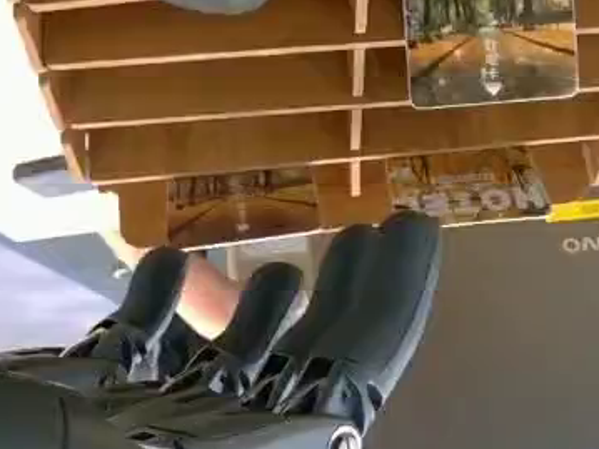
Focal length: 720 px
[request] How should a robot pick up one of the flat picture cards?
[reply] Pinch it gently by its edges without bending it.
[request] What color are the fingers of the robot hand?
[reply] The robot hand's fingers are black.
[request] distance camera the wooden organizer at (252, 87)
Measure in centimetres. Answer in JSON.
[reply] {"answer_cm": 24}
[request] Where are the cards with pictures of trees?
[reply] The cards are on the wooden organizer with slots.
